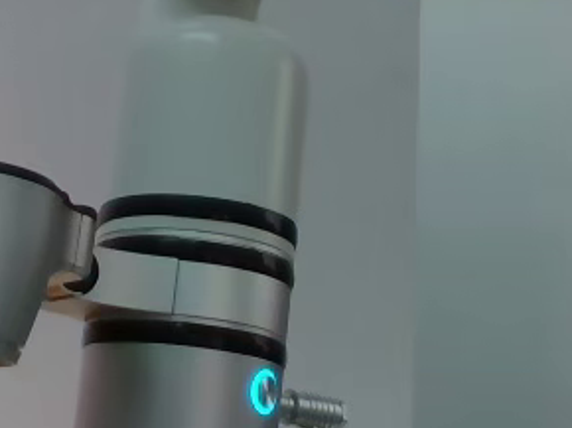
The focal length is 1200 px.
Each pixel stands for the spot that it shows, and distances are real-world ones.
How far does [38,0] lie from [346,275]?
309 mm

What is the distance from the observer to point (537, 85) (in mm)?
2762

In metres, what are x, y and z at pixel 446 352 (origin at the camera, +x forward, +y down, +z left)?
(2.765, 0.314, -0.362)

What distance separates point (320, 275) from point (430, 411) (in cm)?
195.1

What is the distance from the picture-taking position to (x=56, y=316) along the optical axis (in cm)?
88.8

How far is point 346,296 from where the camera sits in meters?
0.878

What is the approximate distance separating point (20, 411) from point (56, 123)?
0.220 m

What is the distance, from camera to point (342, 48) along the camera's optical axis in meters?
0.887

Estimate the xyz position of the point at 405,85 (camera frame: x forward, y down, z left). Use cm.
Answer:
(88.6, -9.1, -8.4)

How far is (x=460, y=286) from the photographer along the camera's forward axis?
276.7 cm

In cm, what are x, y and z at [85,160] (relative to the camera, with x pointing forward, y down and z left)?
(89.6, -4.1, 14.9)

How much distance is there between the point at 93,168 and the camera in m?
0.896

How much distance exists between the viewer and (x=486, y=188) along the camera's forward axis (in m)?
2.771

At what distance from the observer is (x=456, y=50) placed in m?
2.792

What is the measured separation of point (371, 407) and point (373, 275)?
0.096 m

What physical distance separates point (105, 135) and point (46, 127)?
0.047 m

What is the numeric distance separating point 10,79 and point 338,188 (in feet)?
0.856

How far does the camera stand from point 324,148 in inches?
34.82
